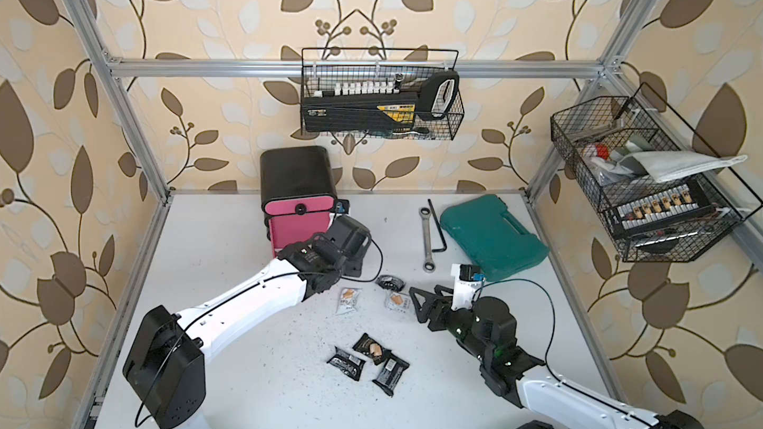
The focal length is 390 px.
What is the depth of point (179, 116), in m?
1.060
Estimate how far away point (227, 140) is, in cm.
111.4
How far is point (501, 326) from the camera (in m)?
0.631
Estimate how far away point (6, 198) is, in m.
0.669
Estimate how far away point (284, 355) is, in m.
0.905
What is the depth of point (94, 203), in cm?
91.5
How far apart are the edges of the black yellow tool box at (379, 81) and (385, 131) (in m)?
0.109
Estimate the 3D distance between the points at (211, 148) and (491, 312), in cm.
86.6
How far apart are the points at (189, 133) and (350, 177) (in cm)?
49.5
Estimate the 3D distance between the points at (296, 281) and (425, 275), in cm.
58.5
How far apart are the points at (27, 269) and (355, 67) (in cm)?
79.7
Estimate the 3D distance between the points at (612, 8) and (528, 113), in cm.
27.1
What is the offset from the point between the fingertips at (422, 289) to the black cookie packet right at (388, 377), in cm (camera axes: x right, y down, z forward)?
-7.5, 19.2, 0.0
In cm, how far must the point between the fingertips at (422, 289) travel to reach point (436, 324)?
11.0
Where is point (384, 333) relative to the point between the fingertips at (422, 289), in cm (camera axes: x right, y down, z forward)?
-7.2, 11.8, 8.2
